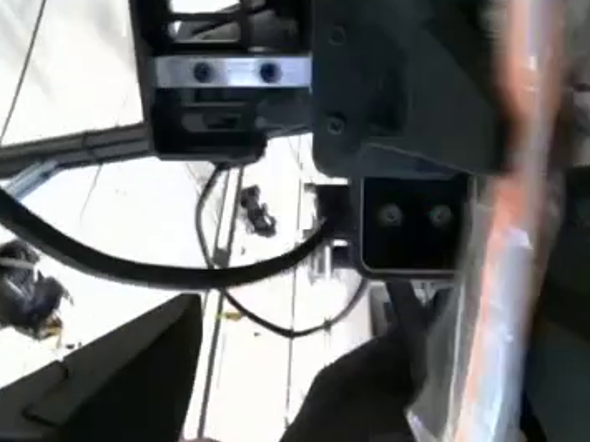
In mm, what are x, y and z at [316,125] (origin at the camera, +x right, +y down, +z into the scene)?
(6, -26, 146)

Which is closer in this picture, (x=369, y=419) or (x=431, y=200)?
(x=431, y=200)

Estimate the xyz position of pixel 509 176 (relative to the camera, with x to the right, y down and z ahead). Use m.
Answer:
(0.036, -0.007, 0.089)

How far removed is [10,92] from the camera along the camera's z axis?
270.4 cm

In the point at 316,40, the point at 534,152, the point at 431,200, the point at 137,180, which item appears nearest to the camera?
the point at 534,152

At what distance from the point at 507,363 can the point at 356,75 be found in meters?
0.078

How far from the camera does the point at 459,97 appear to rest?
0.314 ft

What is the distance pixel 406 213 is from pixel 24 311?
244.3 cm

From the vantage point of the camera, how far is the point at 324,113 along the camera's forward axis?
0.472ft

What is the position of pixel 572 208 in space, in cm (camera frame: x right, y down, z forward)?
(36.7, -1.7, 69.8)

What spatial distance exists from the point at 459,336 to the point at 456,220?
100 millimetres

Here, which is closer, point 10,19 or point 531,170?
point 531,170

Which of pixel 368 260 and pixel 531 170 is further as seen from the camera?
pixel 368 260

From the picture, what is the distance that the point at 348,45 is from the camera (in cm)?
13.4

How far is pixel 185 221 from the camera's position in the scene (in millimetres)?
4177

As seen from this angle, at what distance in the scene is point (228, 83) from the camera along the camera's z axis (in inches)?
6.33

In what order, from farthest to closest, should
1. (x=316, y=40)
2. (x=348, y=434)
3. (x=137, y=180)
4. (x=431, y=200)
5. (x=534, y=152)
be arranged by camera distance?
(x=137, y=180)
(x=348, y=434)
(x=431, y=200)
(x=316, y=40)
(x=534, y=152)

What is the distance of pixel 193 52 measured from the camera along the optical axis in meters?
0.159

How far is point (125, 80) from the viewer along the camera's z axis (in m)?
3.660

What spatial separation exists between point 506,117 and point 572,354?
0.135 feet

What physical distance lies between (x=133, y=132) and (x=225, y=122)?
47.1cm

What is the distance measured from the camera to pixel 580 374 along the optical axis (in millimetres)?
83

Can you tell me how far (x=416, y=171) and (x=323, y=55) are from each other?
0.197 feet
